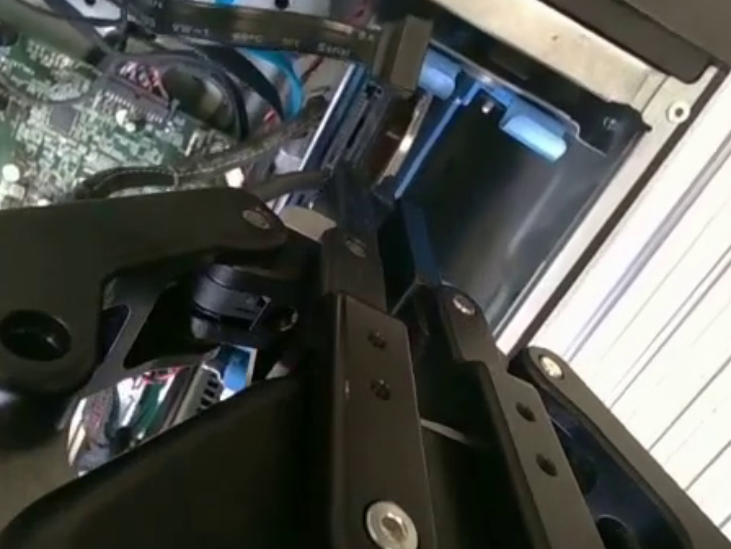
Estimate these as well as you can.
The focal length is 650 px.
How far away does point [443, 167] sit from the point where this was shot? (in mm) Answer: Around 311 mm
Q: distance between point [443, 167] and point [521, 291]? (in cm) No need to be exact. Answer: Around 15 cm
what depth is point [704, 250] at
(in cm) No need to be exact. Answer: Around 33 cm
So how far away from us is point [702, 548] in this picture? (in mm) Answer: Around 90 mm
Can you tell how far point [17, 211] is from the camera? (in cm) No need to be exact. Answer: Around 8 cm
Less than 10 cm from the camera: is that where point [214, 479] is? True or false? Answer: True
